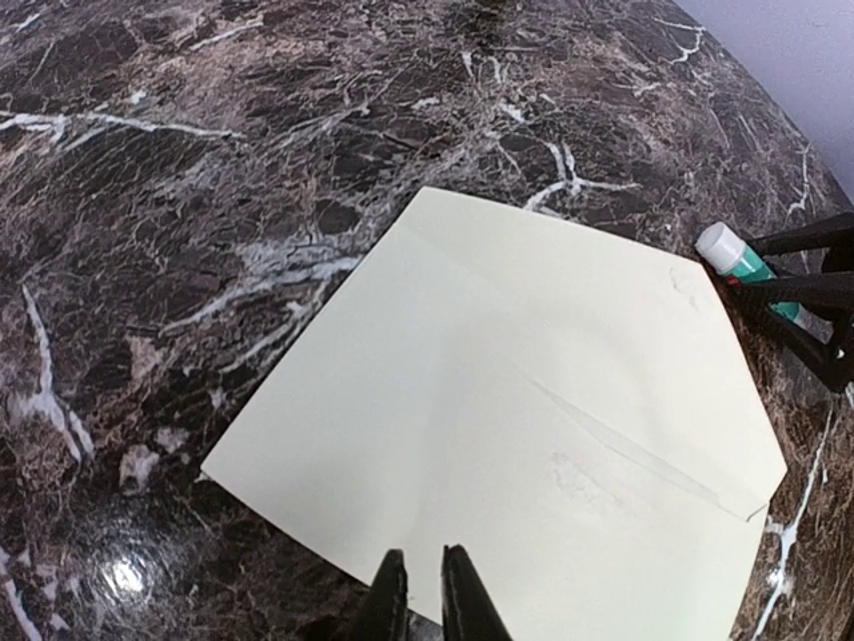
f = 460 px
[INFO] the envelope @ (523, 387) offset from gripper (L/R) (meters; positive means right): 0.04
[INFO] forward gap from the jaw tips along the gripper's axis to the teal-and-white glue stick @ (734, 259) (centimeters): 13
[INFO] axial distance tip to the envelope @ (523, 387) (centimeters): 7
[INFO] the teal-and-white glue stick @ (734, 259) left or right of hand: right
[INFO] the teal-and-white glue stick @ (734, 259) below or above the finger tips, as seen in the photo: above
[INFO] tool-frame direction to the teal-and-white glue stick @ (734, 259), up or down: up
